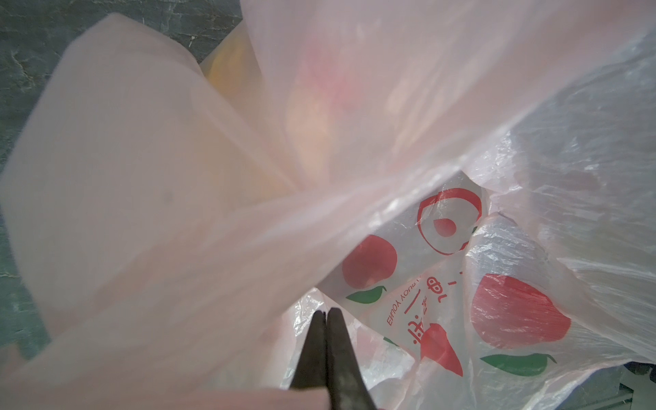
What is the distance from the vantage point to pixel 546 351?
5.77 inches

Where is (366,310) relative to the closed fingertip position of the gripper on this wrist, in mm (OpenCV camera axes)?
(37, 51, 125)

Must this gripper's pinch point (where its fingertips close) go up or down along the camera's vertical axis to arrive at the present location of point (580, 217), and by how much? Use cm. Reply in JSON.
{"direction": "up", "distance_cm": 4.1}

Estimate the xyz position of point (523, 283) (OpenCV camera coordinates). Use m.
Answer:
(0.140, 0.059, 0.164)

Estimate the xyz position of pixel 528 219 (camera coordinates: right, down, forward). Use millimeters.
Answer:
(123, 14, 140)

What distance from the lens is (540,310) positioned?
0.16 meters

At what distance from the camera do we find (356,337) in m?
0.15

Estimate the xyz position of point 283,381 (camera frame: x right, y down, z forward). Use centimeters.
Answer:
(-2.8, 11.0, 14.5)

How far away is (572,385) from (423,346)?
8.2cm

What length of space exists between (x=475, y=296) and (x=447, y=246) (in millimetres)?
61

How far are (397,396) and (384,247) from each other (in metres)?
0.12

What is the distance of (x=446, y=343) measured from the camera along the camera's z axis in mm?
167

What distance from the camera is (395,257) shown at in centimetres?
24.1

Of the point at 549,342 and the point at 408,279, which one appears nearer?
the point at 549,342

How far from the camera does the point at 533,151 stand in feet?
0.38

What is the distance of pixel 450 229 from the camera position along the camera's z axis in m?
0.23

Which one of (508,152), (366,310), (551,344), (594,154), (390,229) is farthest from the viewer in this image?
(390,229)

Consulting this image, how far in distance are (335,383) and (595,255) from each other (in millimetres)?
152

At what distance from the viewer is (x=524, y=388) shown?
14.2 centimetres

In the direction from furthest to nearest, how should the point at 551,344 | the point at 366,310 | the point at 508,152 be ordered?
the point at 366,310 > the point at 551,344 > the point at 508,152

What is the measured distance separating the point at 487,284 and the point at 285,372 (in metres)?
0.16

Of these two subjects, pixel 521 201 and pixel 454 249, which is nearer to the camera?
pixel 521 201

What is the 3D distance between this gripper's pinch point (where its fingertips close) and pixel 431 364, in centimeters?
11.7

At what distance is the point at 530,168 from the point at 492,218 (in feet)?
0.22

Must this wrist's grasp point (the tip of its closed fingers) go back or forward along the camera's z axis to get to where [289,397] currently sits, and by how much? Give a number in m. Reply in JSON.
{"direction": "back", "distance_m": 0.037}

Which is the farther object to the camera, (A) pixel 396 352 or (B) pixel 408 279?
(B) pixel 408 279

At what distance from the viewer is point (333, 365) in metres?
0.07
